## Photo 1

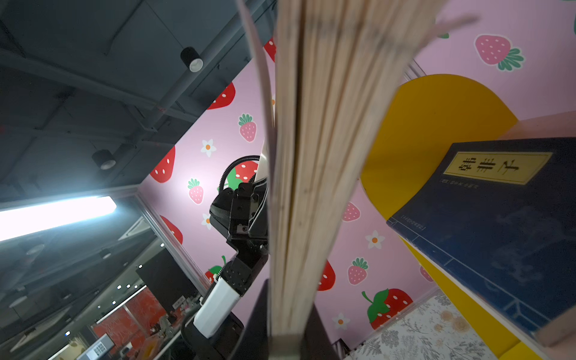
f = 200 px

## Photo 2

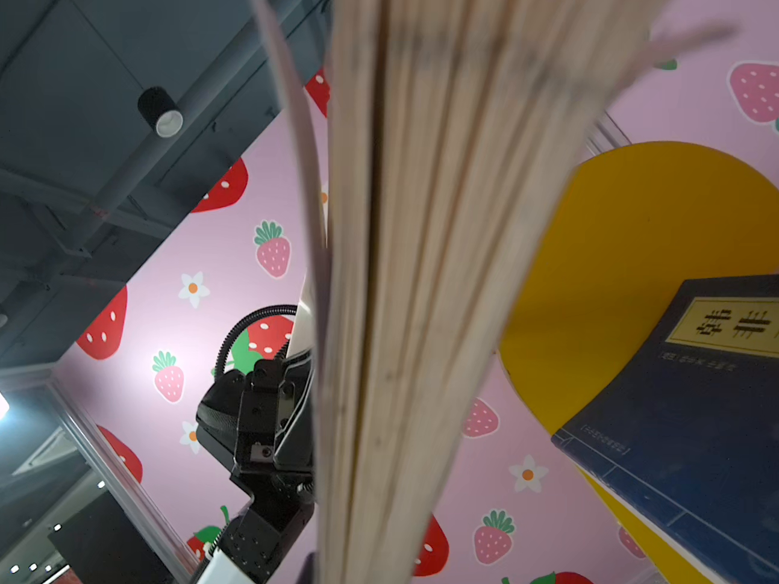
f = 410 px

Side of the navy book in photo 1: right.
